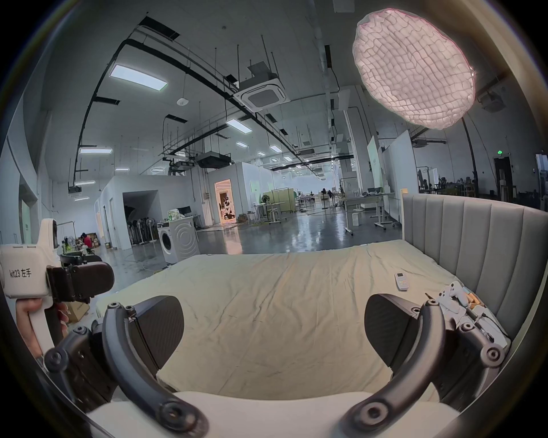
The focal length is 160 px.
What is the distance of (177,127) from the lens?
19.627 feet

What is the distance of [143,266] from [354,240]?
14.228 ft

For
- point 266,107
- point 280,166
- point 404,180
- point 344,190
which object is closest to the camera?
point 404,180

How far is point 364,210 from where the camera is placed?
5.37 metres

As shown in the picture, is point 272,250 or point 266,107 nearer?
point 272,250

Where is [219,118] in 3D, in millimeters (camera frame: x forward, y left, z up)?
(5957, 2392, 4410)

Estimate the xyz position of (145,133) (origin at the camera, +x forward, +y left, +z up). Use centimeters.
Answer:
(527.6, 603.6, 403.8)

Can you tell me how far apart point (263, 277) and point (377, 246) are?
0.83m

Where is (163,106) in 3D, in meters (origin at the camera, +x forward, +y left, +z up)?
(4.202, 4.187, 4.279)

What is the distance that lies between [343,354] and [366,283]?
0.40 m

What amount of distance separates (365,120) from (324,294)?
6.81 m

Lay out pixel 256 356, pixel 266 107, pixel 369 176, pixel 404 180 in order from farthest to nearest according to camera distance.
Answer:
pixel 369 176, pixel 266 107, pixel 404 180, pixel 256 356

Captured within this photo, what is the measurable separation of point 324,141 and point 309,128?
1.11 meters

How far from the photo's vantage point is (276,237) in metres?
4.04

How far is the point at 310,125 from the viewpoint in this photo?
294.44 inches

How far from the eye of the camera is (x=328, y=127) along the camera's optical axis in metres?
6.80

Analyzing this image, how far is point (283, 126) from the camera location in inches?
303.06

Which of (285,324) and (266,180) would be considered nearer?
(285,324)

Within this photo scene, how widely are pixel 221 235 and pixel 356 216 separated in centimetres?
429.9

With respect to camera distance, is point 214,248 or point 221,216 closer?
point 214,248

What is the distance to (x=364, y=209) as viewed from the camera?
5.61m

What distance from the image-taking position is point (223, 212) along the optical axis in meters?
8.12

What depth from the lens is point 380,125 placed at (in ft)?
17.46
